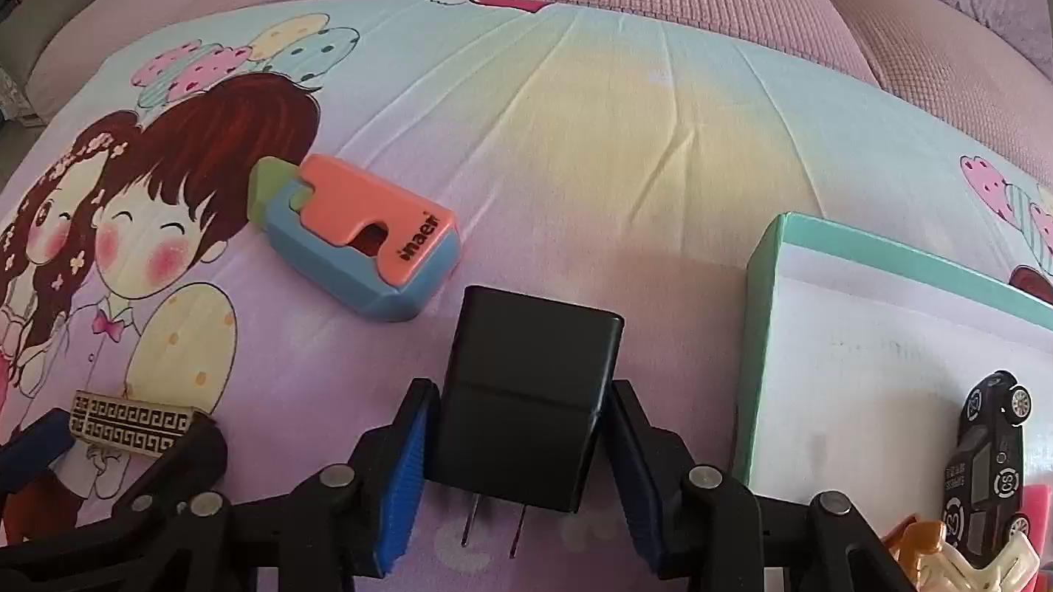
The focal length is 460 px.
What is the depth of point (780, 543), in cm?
6.0
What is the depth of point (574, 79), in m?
0.196
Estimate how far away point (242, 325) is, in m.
0.142
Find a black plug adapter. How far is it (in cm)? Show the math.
Pixel: (526, 407)
Edge pixels: (444, 379), (599, 417)
Span in pixels = √((599 - 444)² + (417 - 379)²) = 160 px
Actual span ≈ 3.8 cm
Distance = focal length · actual span / span in pixels = 460 · 3.8 / 160 = 10.9 cm
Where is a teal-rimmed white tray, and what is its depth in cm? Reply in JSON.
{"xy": [765, 312], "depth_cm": 10.8}
